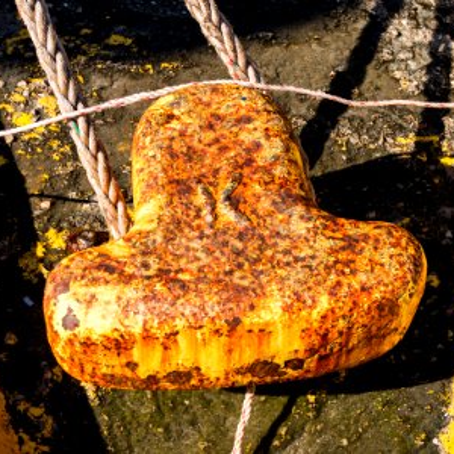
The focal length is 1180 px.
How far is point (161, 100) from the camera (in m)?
1.581
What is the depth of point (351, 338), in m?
1.405
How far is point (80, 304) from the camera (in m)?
1.361
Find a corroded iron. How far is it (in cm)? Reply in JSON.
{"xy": [229, 261], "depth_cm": 139.3}
